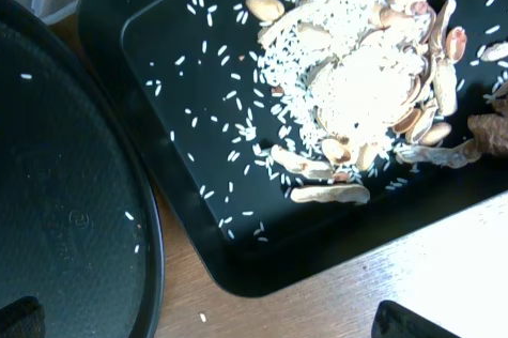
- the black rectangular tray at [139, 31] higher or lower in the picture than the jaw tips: higher
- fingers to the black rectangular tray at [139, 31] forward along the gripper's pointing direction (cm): 15.4
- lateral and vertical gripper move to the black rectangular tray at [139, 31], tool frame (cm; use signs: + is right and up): [-4.1, 7.1]
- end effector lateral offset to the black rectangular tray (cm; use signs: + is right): -4.1
